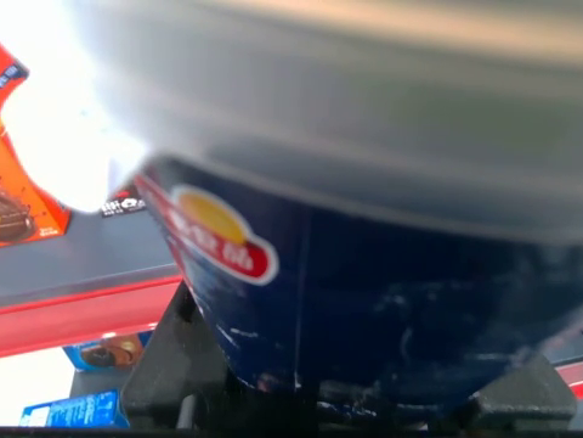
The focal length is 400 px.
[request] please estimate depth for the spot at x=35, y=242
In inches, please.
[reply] Roughly 12.2 inches
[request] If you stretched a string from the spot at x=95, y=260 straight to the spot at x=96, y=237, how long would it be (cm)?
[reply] Roughly 2.4 centimeters
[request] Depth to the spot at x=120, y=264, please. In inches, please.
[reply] Roughly 11.5 inches
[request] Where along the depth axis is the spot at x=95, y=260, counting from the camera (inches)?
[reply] Roughly 11.6 inches
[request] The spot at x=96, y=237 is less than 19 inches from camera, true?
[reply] Yes
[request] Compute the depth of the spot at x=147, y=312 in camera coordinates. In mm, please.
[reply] Roughly 287 millimeters
